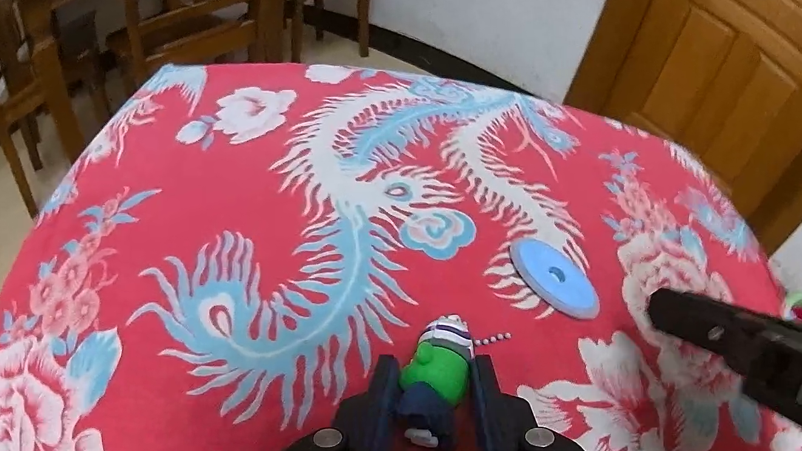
Q: If this photo were cut into a left photo and a right photo, which one, left or right, would the blue disc mostly fit into?
A: Right.
Q: If the hand sits mid-frame, which side of it, right or left, has more room to spare because of the cloth located at (258,230)?
A: Right.
Q: Taking max over x of the image's centre point and the cloth located at (258,230), which would be picked, the centre or the object?
A: The centre.
Q: To keep the blue disc in view, which half of the photo should you cover, the left or right?
A: Left.
